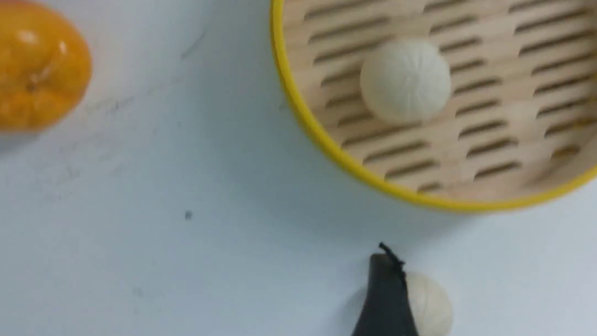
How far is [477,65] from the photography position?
0.300 meters

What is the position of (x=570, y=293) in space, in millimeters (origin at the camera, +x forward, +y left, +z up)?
(328, -182, -84)

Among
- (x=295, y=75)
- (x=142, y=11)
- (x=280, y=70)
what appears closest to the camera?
(x=280, y=70)

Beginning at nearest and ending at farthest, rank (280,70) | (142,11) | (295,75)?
(280,70)
(295,75)
(142,11)

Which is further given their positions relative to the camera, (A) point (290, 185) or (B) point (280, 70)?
(A) point (290, 185)

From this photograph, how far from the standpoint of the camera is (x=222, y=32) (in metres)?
0.324

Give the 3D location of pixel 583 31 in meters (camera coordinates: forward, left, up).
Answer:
(0.301, -0.175, 0.084)

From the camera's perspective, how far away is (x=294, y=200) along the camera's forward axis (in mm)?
326

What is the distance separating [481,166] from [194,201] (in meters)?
0.182

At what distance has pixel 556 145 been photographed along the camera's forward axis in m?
0.299

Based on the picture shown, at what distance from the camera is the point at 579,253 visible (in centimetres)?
32.7

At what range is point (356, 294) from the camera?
1.074 ft

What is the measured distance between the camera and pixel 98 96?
0.324 m

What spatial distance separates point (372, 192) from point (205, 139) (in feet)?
0.373

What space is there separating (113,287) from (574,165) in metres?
0.292

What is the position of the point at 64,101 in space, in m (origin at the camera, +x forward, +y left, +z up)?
(0.284, 0.129, 0.037)

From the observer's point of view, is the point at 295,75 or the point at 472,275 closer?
the point at 295,75

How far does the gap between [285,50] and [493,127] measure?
0.134 m

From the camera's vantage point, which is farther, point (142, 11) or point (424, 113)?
point (142, 11)

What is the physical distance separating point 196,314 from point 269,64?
0.169m

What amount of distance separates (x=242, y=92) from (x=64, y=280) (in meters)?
0.166

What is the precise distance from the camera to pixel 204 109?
0.325 metres

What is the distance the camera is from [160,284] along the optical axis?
327 millimetres
